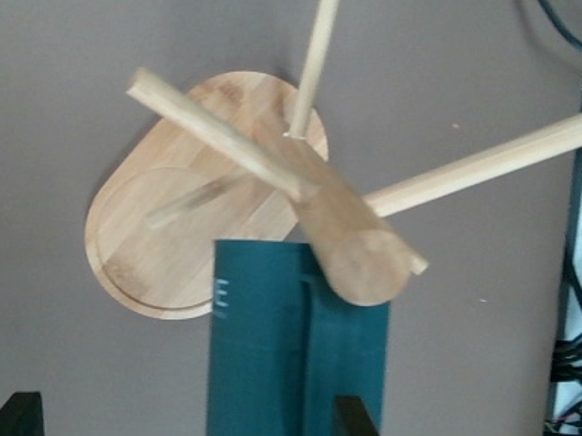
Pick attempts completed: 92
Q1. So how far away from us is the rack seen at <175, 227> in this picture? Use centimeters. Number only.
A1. 44.7

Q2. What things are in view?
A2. A wooden stand with pegs on a rounded wooden base, a dark teal flat item with pale lettering, some dark cables and the dark tips of a gripper on a grey surface.

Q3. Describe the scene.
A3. A wooden stand with several pegs rises from a rounded wooden base on a grey surface, seen from above. A dark teal item with pale lettering lies beside it, partly behind the top of the post. Dark cables run along the right side, and dark gripper tips show at the bottom edge.

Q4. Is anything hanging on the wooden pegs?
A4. No, they're empty

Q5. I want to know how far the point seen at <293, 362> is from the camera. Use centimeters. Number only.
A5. 21.7

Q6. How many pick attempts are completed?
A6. 92 pick attempts are completed.

